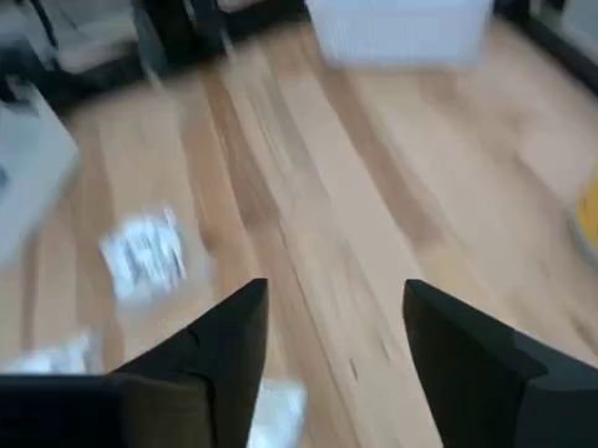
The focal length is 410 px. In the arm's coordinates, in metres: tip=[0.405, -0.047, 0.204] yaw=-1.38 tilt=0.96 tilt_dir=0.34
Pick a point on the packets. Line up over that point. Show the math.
Packets: at (143, 253)
Spot straight below the gripper: (377, 417)
Error right in the picture: about -0.193 m
Error up in the picture: about 0.137 m
Picture right, in the arm's axes = (cos(yaw), sin(yaw)) = (cos(-1.38), sin(-1.38)) = (0.190, -0.982)
Picture up, in the arm's axes = (-sin(yaw), cos(yaw)) = (0.982, 0.190)
Move = error right * picture right + error up * picture up = -0.193 * (0.190, -0.982) + 0.137 * (0.982, 0.190) = (0.098, 0.216) m
Goal = tip + move = (0.405, -0.047) + (0.098, 0.216) = (0.503, 0.169) m
Length of the move = sqrt(0.098^2 + 0.216^2) = 0.237 m
Lined up already (within 0.02 m)? 0.237 >= 0.02, so no
